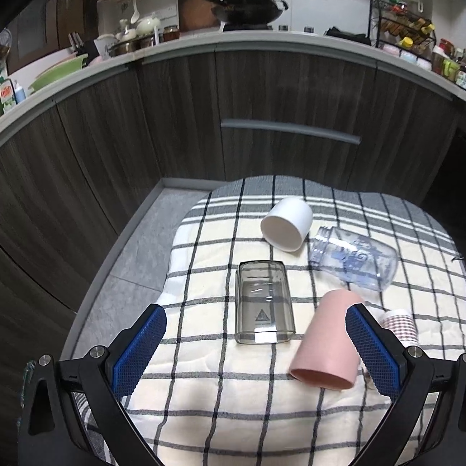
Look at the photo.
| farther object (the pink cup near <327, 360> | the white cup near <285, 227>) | white cup |
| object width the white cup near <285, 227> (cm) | 6.0 |
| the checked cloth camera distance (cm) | 20.3 |
